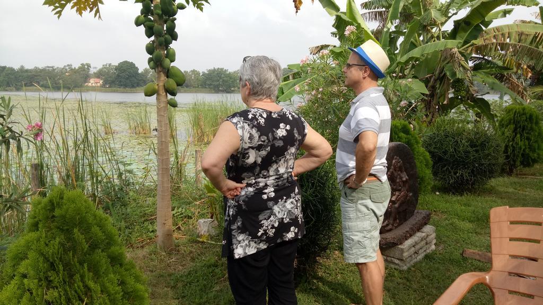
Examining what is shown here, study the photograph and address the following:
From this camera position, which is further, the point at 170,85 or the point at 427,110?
the point at 427,110

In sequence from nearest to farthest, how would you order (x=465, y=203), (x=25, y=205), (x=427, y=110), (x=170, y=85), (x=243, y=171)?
1. (x=243, y=171)
2. (x=170, y=85)
3. (x=25, y=205)
4. (x=465, y=203)
5. (x=427, y=110)

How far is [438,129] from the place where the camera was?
7449mm

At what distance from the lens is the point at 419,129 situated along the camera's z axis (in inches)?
323

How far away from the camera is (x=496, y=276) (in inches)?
89.2

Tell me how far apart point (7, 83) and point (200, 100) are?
566 cm

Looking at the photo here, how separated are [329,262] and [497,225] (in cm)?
189

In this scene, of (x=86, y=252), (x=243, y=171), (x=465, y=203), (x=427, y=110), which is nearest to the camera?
(x=86, y=252)

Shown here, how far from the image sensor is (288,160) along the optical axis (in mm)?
2109

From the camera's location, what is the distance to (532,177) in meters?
8.41

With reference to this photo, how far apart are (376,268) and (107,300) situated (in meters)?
1.83

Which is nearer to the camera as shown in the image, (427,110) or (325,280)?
(325,280)

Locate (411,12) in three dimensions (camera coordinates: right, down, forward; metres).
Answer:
(4.83, -4.81, 12.94)

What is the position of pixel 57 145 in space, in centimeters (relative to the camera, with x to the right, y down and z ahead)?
(-264, -8, 461)

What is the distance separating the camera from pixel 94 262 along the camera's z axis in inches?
62.7

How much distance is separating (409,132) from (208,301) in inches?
166

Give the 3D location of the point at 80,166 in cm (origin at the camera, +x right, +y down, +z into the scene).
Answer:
(-251, 18, 495)

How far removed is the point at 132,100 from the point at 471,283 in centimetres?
1905

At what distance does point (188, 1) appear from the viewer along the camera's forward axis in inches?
129

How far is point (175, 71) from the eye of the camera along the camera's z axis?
3.45 metres

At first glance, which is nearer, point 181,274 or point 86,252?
point 86,252

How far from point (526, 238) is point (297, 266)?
6.07 feet

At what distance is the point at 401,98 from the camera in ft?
21.8
